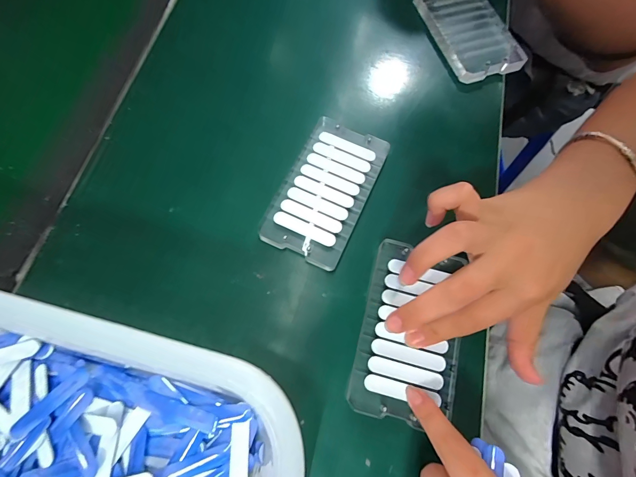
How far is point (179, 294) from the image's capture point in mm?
235

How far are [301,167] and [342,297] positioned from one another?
0.368 ft

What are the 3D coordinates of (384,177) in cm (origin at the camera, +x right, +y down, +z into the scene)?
(6.1, -5.5, 28.6)

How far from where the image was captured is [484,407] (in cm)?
29.5

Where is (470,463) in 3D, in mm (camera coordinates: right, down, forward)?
(81, 119, 166)

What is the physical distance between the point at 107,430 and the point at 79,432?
19 millimetres

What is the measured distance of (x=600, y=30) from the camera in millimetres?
340

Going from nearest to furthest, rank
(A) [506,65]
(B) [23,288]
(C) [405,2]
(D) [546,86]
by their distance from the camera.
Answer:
(B) [23,288], (A) [506,65], (C) [405,2], (D) [546,86]

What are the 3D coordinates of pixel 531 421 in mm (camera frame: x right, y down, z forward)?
(182, 156, 268)

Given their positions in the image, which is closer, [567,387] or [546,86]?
[567,387]

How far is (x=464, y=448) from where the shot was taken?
17.3 centimetres

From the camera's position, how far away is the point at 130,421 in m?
0.187

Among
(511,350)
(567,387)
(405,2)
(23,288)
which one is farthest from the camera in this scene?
(405,2)

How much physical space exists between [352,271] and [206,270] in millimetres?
115

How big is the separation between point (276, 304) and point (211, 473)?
107 millimetres

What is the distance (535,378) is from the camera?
0.653 feet

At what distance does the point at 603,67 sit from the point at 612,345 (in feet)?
1.052

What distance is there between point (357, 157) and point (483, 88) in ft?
0.514

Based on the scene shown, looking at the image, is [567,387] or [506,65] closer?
[567,387]

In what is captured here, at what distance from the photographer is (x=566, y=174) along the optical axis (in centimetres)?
21.7

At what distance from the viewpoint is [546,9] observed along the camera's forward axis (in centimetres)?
35.6

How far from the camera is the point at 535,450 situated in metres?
0.263

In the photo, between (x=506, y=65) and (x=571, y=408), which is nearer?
(x=571, y=408)
